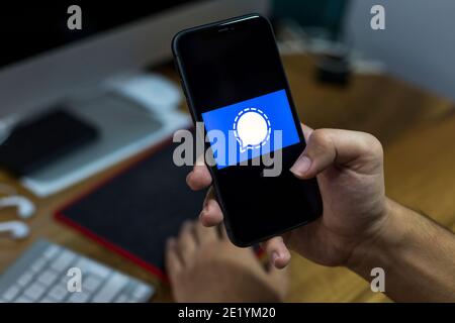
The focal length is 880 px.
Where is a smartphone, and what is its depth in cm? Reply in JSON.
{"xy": [247, 125], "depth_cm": 57.1}
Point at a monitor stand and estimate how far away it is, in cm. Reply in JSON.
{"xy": [116, 125], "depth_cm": 85.1}
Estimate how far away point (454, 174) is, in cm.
81.1
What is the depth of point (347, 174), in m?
0.620
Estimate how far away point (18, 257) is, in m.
0.687
